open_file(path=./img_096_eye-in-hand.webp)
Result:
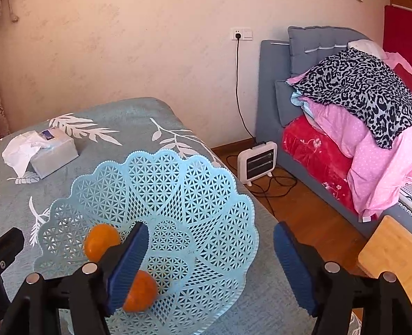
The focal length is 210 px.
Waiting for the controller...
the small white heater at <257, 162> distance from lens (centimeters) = 134.4
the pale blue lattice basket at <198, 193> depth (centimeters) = 23.8
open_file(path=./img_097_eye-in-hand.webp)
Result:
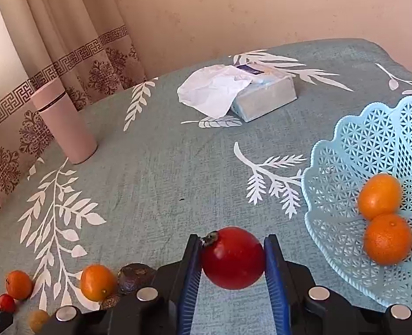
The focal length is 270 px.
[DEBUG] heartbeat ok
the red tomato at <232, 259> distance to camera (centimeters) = 10.9
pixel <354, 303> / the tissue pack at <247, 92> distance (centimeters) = 28.8
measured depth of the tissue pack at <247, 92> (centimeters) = 35.5
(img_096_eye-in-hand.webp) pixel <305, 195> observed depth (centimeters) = 127.8
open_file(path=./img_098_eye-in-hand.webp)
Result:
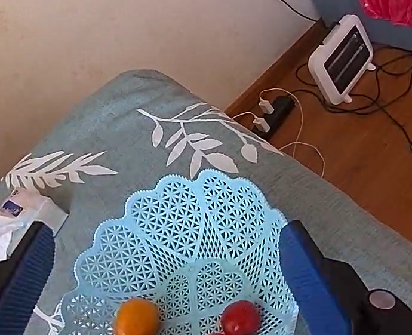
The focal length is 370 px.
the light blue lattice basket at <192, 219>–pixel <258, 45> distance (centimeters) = 133.5
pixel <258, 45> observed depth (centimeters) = 150.5
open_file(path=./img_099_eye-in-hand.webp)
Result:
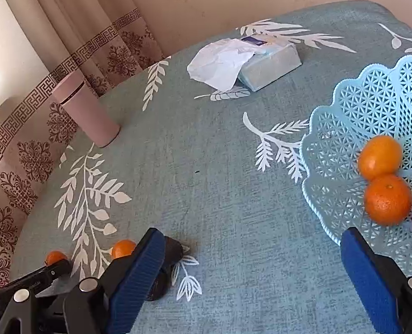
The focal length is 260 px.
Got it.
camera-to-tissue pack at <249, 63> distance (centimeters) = 34.1
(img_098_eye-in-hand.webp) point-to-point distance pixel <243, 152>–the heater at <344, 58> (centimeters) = 108.4
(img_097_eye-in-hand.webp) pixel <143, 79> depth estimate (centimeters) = 122.0
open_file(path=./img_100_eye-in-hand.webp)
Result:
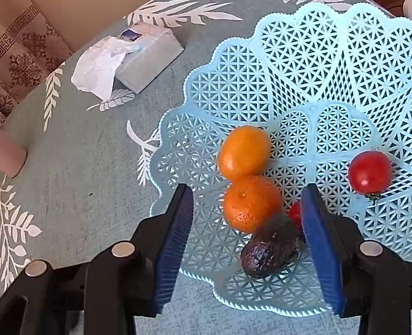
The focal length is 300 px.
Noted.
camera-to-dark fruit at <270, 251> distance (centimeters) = 15.7
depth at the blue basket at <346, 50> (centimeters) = 20.4
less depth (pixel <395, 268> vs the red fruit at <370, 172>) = pixel <395, 268>
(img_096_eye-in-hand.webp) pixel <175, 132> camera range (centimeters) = 41.8
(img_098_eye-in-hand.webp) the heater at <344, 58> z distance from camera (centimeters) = 125.9
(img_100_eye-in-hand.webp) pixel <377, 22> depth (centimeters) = 17.0
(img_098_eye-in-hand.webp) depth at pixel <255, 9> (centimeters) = 142.6
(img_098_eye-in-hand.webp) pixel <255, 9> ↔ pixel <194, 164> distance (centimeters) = 124.0
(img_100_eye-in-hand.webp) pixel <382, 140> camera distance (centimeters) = 18.4
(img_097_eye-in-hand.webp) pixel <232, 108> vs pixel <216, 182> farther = pixel <232, 108>
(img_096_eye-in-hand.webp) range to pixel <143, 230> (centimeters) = 10.3
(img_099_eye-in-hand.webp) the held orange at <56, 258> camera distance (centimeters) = 30.7
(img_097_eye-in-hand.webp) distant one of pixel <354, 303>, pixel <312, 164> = pixel <312, 164>
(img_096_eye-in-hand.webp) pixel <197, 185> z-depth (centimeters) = 24.0
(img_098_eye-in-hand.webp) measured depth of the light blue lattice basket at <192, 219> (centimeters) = 31.9
